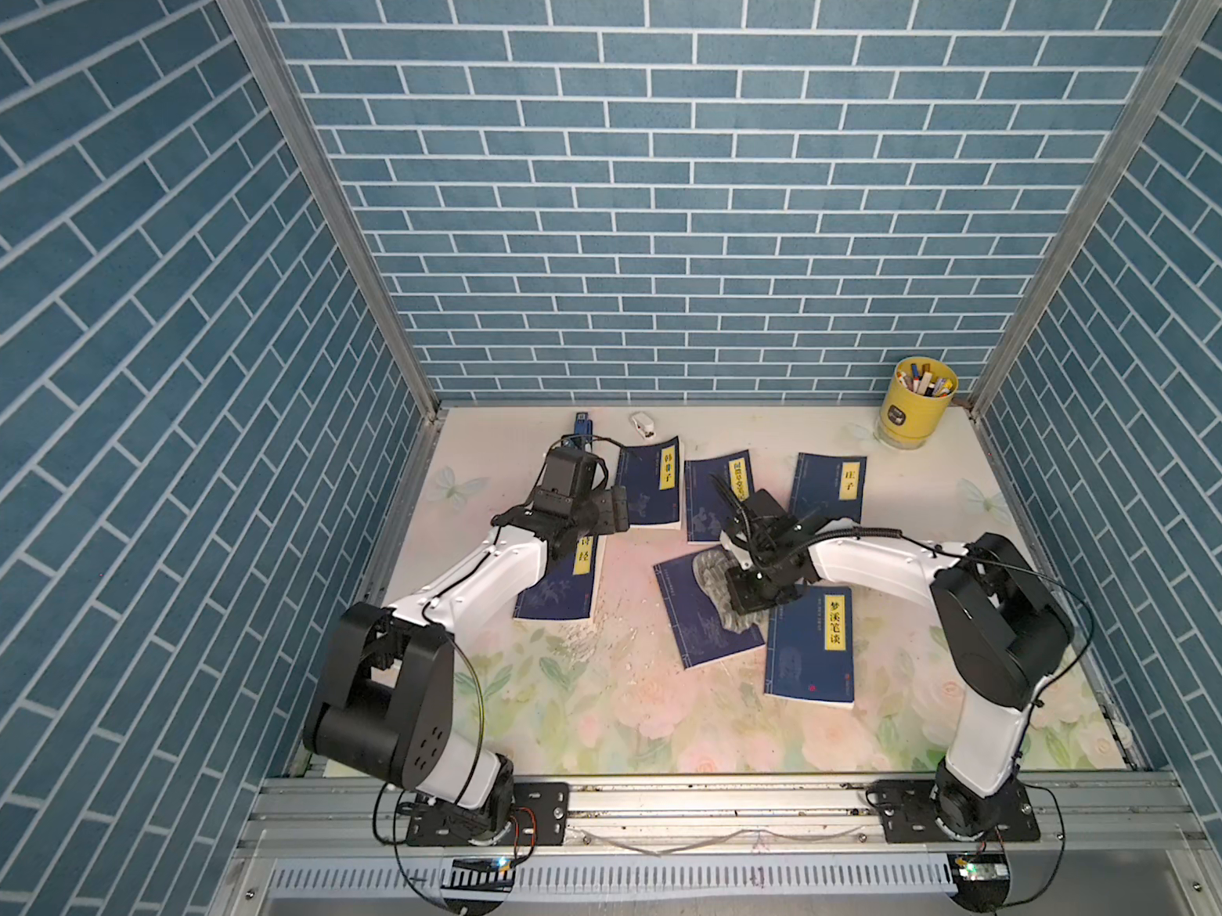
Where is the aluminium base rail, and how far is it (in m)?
(724, 848), 0.729 m
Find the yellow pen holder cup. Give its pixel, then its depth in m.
(913, 409), 1.087 m
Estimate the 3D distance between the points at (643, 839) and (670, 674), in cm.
21.1
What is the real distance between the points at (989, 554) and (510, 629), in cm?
70.7
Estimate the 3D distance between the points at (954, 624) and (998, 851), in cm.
45.6
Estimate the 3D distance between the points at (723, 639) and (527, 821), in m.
0.357
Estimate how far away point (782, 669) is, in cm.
86.6
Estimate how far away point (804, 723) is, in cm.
82.8
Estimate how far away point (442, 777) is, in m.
0.546
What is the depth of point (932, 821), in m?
0.746
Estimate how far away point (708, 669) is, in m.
0.878
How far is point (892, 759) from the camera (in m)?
0.801
